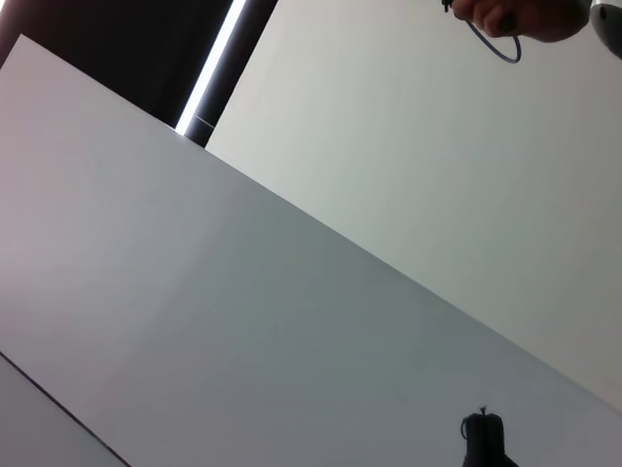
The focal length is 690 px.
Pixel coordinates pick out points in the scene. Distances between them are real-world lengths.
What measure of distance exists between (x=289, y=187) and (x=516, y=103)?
77.3cm

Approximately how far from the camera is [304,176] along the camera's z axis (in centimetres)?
235.4

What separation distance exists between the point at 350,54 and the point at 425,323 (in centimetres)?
175.6

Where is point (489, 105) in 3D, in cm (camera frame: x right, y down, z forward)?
(52.4, -37.7, 208.9)

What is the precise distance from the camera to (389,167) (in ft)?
7.24

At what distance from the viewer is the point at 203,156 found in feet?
2.78

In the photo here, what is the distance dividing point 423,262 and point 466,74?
0.58 meters

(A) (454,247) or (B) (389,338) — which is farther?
(A) (454,247)

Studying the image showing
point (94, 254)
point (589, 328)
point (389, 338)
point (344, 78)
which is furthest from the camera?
point (344, 78)

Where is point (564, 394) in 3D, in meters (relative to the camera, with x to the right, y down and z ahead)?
(0.242, 0.154, 0.675)

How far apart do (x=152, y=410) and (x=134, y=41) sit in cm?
247.5

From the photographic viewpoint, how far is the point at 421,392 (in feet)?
2.37

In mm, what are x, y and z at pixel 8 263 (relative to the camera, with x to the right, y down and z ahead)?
(-406, 40, 928)

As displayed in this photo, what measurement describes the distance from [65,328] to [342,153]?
1522mm

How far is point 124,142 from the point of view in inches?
35.05

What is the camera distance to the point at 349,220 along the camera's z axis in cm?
226.2

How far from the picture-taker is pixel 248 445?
30.53 inches

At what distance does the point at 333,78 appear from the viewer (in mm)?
2355

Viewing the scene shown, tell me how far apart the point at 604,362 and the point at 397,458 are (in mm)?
1361

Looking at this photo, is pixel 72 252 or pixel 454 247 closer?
pixel 72 252

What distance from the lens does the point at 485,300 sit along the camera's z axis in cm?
204.5

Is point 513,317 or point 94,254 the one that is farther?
point 513,317

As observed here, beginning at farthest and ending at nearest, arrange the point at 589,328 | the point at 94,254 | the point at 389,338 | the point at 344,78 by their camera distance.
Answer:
the point at 344,78
the point at 589,328
the point at 94,254
the point at 389,338
